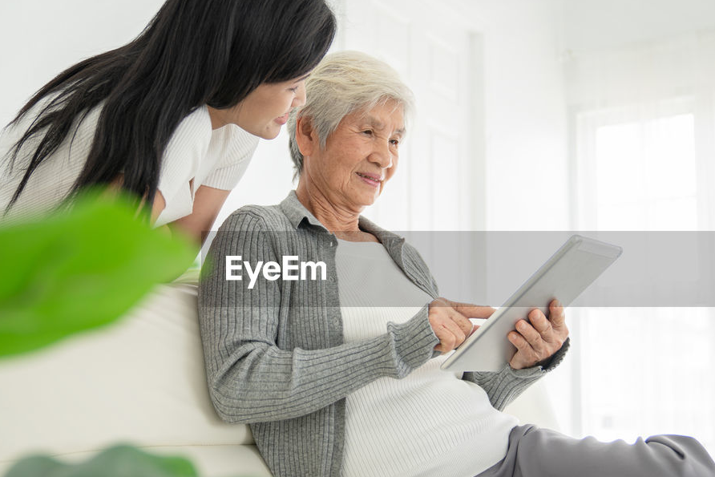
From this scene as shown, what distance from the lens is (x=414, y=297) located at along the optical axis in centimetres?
153

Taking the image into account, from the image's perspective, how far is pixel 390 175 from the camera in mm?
1712

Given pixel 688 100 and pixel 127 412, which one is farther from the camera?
pixel 688 100

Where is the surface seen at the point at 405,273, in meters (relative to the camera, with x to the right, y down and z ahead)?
(0.10, 0.07, 1.57)

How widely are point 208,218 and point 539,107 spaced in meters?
2.96

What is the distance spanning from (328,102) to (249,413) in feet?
2.40

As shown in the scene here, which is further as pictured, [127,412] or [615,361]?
[615,361]

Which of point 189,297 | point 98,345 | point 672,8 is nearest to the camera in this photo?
point 98,345

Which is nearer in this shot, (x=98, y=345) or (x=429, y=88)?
(x=98, y=345)

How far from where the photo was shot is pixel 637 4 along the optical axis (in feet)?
14.1

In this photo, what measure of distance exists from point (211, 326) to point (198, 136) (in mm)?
360

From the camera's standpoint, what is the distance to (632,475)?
1.10 meters

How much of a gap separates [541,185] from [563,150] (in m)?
0.32

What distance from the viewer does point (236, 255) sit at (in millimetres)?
1289

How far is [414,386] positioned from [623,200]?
331cm

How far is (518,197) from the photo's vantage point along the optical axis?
13.4 ft

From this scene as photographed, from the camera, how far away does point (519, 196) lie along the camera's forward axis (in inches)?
161

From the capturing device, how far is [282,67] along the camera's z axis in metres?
1.45

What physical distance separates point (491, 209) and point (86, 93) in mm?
2716

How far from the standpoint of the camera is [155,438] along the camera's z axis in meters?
1.12

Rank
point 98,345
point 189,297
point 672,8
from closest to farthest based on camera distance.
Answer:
1. point 98,345
2. point 189,297
3. point 672,8

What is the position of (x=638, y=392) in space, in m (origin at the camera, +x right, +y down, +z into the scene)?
(1.45, 0.80, 4.04)

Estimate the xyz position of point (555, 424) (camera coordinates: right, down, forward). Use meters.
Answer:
(0.47, 0.44, 1.86)
